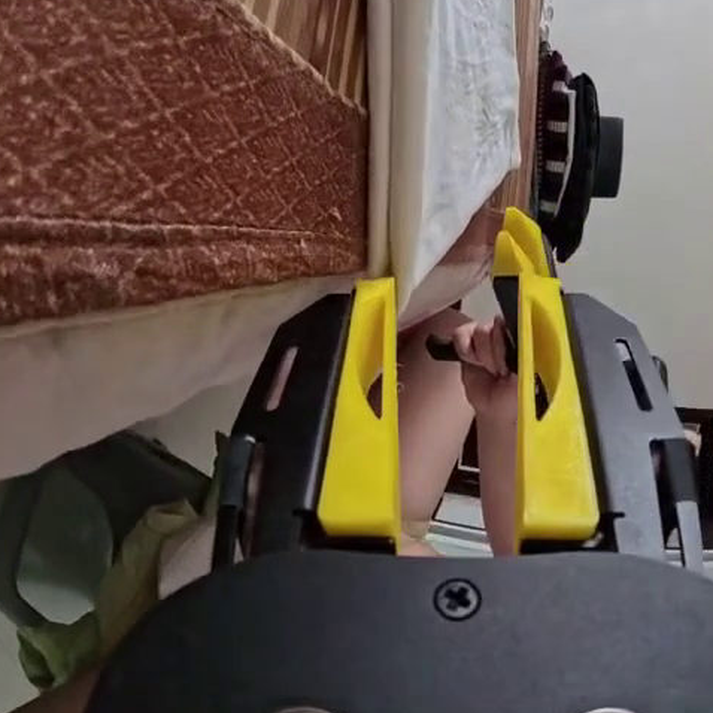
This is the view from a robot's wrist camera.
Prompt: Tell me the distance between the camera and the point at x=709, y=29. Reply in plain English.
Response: Somewhere near 2.00 m.

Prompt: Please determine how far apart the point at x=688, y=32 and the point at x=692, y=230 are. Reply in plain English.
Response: They're about 1.90 m apart.

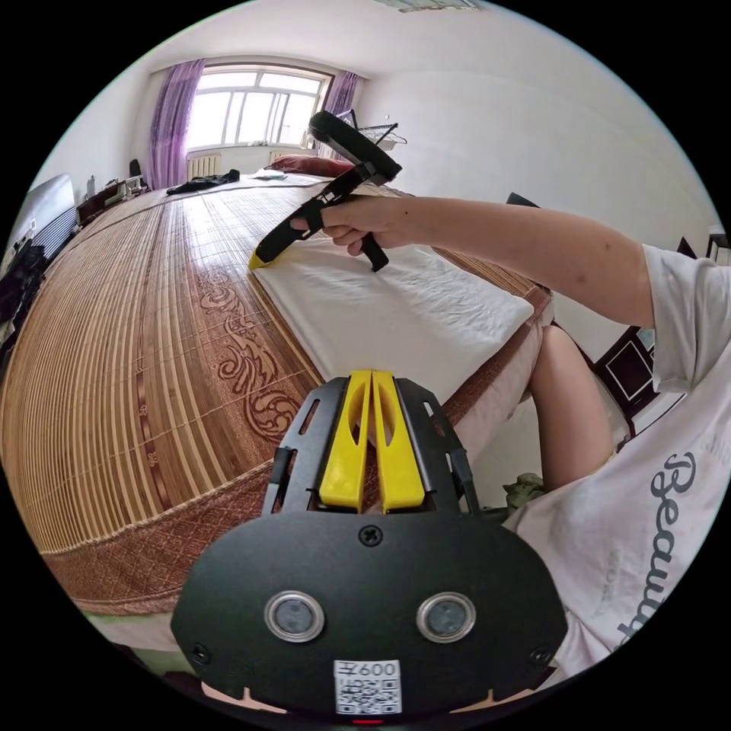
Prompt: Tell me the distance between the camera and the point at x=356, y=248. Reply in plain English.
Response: Somewhere near 0.39 m.

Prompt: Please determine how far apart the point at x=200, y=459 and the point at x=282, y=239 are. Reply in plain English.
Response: They're about 0.39 m apart.

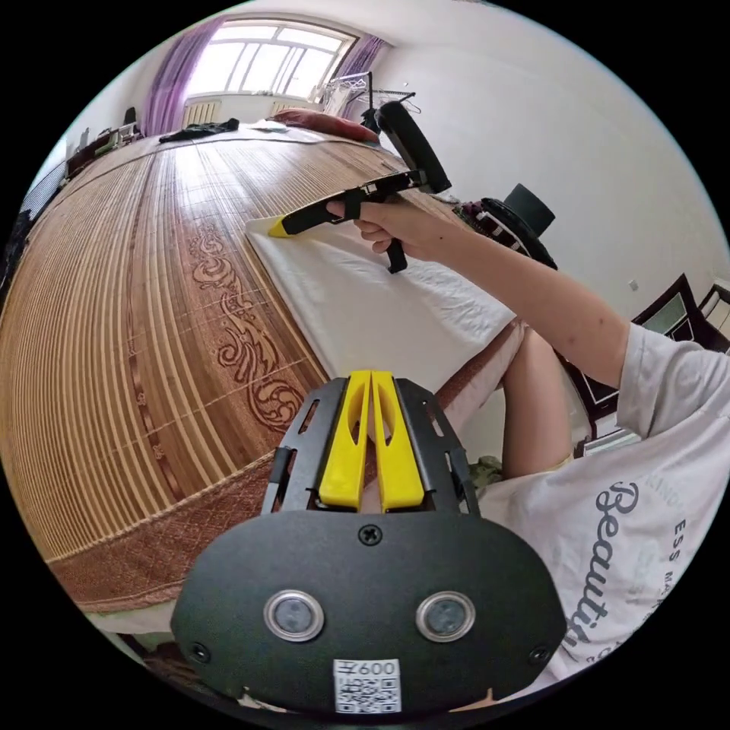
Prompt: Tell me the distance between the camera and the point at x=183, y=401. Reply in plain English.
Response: Somewhere near 0.19 m.

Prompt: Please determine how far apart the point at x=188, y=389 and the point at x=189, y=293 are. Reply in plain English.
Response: They're about 0.16 m apart.

